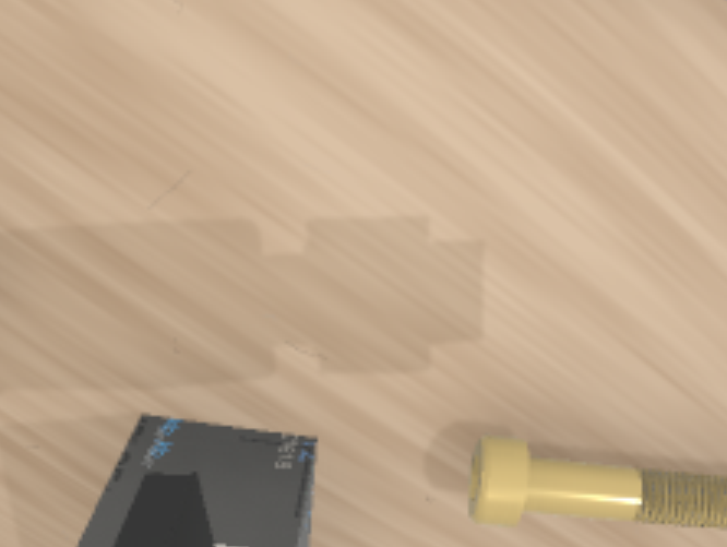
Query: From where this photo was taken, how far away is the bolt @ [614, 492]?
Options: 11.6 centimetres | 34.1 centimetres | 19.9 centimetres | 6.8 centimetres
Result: 19.9 centimetres
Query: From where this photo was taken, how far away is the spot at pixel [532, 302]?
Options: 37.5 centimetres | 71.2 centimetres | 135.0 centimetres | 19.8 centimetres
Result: 19.8 centimetres
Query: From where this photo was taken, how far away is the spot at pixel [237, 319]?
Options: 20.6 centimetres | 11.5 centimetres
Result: 20.6 centimetres
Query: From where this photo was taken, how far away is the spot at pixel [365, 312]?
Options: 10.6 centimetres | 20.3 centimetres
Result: 20.3 centimetres
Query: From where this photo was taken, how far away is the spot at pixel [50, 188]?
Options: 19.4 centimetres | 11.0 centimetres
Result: 19.4 centimetres
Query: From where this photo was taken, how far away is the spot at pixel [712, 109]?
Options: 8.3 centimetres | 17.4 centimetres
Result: 17.4 centimetres
